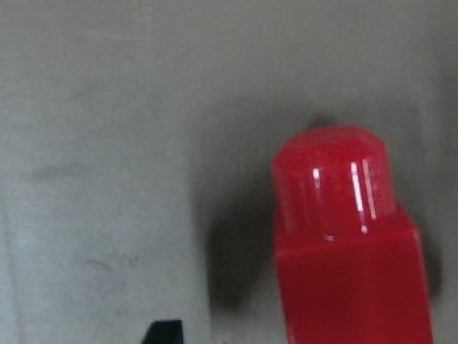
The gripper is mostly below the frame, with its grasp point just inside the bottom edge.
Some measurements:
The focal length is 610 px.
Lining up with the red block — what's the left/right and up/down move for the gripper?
Left 0.3cm, then up 3.0cm.

